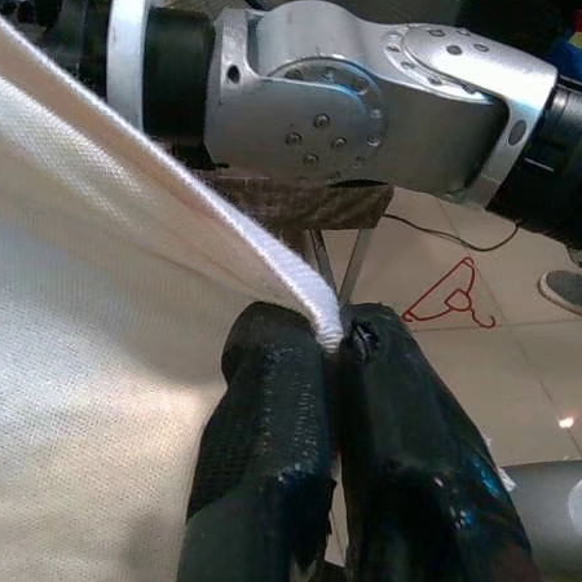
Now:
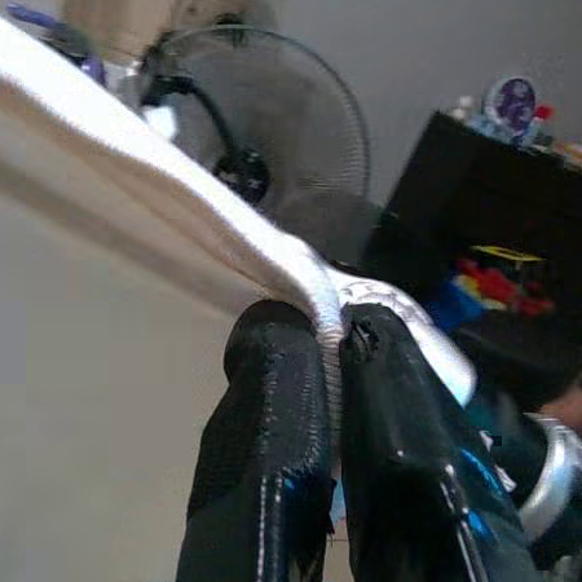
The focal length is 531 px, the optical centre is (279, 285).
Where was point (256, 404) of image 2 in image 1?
on the gripper
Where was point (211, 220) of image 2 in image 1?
moved
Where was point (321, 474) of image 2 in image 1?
on the gripper
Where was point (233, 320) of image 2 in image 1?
on the gripper
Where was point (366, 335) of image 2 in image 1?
on the gripper
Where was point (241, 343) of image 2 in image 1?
on the gripper
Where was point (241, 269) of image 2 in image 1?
moved
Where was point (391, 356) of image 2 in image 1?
on the gripper
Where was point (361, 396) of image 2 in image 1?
on the gripper
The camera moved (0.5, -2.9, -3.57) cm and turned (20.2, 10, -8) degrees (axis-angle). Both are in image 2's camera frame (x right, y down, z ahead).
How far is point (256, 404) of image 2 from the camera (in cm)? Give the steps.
In image 1: it moves with the camera, so can't triangulate
Depth by eye ≈ 6.7 cm
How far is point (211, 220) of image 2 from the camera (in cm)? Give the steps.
In image 1: it moved, so can't triangulate
Depth by eye ≈ 8.8 cm
